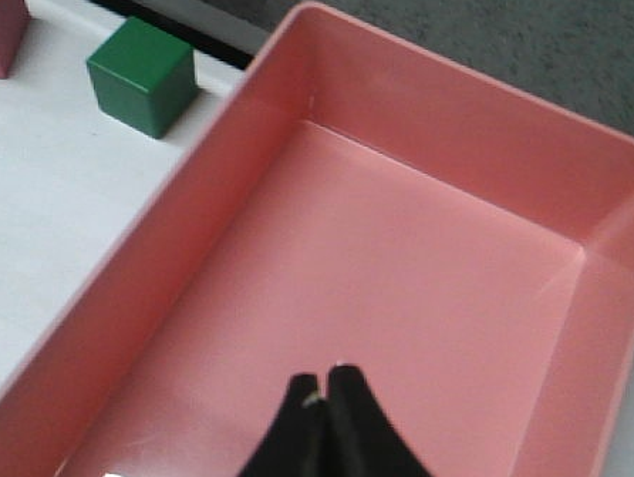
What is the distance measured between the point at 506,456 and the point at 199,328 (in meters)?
0.191

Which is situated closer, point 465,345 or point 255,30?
point 465,345

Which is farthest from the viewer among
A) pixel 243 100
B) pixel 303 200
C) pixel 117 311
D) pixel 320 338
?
pixel 303 200

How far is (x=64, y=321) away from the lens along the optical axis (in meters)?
0.306

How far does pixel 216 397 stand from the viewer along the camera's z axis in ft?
1.298

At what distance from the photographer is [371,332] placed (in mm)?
425

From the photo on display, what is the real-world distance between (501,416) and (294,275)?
0.485 feet

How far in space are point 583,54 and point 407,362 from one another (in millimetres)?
214

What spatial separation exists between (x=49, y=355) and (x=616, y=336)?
10.65 inches

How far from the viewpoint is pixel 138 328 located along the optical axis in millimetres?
386

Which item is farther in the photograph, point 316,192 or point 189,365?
point 316,192

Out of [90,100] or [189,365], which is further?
[90,100]

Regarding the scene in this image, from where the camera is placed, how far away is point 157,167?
46.9cm

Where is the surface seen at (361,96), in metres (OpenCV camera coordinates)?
(0.029, -0.091, 0.447)

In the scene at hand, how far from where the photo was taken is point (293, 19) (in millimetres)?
406

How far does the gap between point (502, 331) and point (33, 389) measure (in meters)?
0.270

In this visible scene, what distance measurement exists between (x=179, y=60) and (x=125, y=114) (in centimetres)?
5.3

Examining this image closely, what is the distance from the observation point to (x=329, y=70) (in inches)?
17.40

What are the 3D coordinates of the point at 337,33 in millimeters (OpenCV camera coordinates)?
(12, -122, 416)

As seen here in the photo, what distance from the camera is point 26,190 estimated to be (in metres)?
0.451

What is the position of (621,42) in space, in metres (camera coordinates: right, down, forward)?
(0.189, -0.121, 0.435)

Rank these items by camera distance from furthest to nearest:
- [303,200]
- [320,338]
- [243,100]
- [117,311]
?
[303,200] > [320,338] > [243,100] > [117,311]

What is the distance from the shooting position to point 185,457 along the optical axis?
1.243 feet
